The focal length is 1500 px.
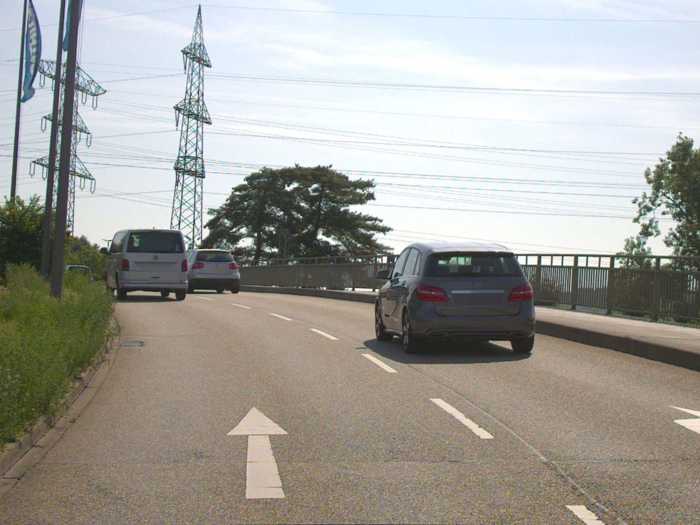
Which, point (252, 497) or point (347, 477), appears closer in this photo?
point (252, 497)

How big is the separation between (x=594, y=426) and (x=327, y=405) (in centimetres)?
277

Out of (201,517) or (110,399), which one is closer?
(201,517)

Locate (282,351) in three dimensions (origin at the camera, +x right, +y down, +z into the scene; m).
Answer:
(-0.93, 1.23, 20.75)

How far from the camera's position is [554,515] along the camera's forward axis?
8.52 meters

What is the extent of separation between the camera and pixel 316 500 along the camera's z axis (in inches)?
348

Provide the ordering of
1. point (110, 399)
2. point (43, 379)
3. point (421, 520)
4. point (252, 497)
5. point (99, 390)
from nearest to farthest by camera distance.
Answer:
point (421, 520) → point (252, 497) → point (43, 379) → point (110, 399) → point (99, 390)

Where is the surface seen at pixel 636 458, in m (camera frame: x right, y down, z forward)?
(2.05, 1.39, 10.72)

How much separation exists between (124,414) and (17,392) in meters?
3.54

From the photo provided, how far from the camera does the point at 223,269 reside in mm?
48462

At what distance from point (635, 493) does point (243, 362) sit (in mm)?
10176

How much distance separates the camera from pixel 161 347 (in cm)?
2128

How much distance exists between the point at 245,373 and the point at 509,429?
578cm

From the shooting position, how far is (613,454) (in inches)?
429

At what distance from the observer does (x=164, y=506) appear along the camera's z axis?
8.80 m

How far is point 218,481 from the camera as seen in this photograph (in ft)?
31.6

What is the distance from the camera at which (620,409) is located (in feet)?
45.4

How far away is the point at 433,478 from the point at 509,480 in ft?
1.61

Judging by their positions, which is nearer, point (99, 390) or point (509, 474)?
point (509, 474)

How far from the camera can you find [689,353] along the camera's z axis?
18.5 meters

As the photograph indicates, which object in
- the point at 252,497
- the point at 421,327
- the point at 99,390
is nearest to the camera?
the point at 252,497

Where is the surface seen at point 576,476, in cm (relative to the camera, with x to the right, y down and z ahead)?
(152, 142, 1004)

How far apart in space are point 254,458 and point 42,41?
4998cm
